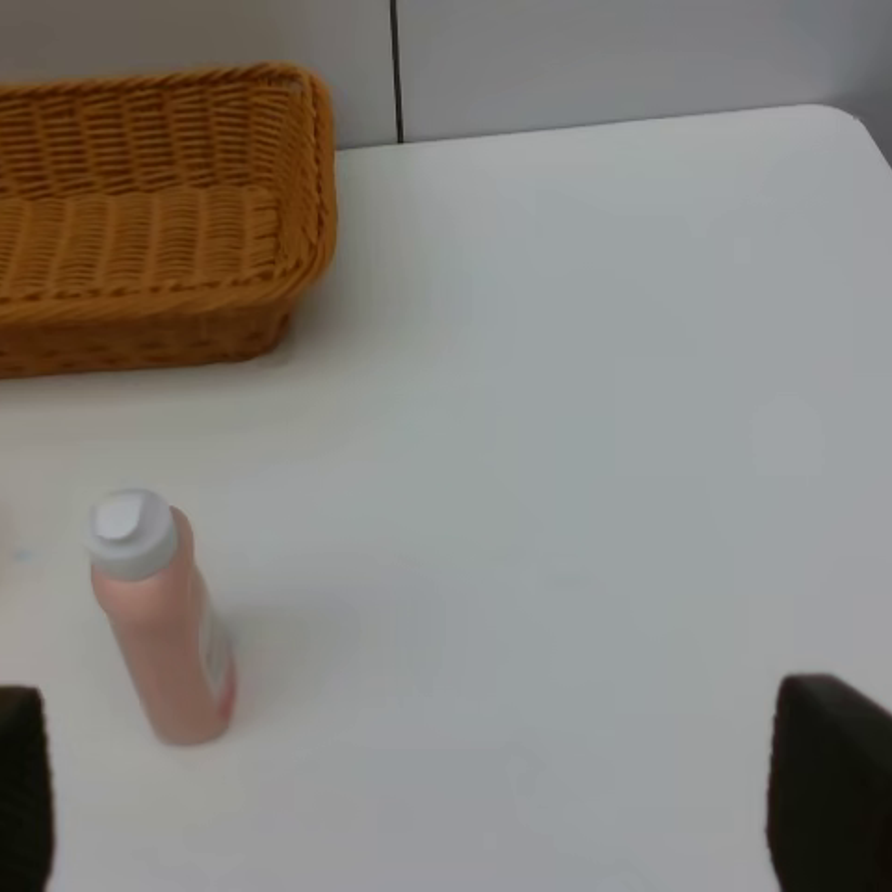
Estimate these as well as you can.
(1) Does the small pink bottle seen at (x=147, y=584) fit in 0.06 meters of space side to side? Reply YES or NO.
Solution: YES
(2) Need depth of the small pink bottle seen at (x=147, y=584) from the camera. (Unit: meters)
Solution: 0.350 meters
